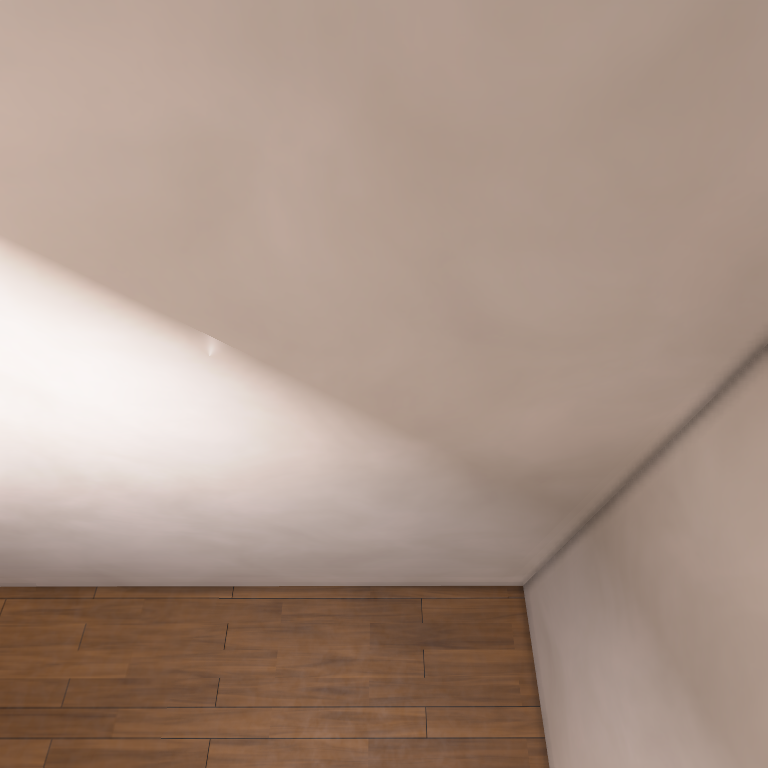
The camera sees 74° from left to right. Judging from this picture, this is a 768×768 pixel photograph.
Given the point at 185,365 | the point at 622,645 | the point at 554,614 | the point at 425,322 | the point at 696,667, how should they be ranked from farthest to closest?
1. the point at 554,614
2. the point at 622,645
3. the point at 696,667
4. the point at 185,365
5. the point at 425,322

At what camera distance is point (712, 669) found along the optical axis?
3.114 feet

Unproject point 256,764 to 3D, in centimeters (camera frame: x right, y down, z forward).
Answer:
(-47.3, 141.3, 189.0)

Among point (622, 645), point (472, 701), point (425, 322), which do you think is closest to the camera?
point (425, 322)

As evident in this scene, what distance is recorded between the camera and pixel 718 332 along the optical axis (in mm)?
788

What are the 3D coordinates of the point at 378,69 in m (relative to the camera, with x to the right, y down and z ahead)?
(-0.005, -0.290, 0.470)

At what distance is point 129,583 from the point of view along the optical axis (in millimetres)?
2193

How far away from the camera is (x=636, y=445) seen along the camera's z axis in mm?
1109

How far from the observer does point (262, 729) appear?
1950 mm

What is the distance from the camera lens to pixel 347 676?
2048 mm

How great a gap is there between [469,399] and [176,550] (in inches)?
52.33

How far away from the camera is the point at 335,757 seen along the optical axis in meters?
1.90

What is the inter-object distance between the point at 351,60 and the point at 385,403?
0.60m

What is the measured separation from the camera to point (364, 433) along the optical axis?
1.06 metres

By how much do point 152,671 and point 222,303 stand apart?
6.465ft

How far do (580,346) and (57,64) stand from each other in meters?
0.74

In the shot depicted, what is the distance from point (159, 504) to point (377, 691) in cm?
123.2

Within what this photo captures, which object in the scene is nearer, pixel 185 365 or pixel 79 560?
pixel 185 365

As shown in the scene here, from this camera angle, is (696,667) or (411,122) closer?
(411,122)

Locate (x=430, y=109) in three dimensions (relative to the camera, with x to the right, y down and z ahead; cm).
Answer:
(4.6, -27.0, 50.1)

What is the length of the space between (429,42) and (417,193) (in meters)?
0.15

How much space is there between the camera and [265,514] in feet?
4.83

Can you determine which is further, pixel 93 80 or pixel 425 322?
pixel 425 322
